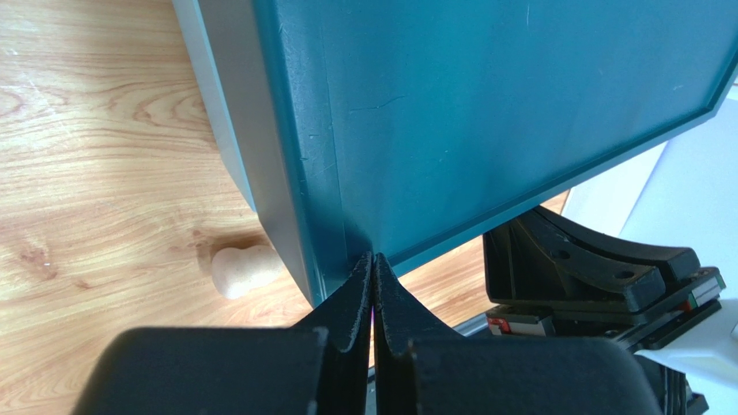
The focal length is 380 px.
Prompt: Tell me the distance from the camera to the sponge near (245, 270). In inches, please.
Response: Depth: 11.0 inches.

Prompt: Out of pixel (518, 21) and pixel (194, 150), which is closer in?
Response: Pixel (518, 21).

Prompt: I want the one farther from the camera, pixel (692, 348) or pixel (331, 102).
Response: Pixel (692, 348).

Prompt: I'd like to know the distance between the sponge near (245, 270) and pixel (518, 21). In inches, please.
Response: My estimate is 9.3 inches.

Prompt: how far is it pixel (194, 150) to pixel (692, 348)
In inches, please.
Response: Roughly 11.2 inches.

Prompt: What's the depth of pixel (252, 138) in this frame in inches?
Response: Approximately 5.2 inches.

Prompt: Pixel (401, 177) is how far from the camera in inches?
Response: It's 5.4 inches away.

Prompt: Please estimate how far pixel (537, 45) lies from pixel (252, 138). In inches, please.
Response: It comes to 4.4 inches.

